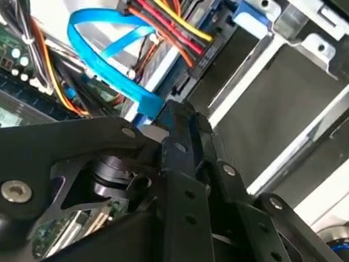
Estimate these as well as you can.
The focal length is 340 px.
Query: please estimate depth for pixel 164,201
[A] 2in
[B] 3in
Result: B
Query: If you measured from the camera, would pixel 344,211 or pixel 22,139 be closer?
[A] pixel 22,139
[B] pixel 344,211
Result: A
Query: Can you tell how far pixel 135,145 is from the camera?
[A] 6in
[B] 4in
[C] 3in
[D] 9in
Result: B
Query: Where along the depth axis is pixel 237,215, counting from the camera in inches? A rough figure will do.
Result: 4in.
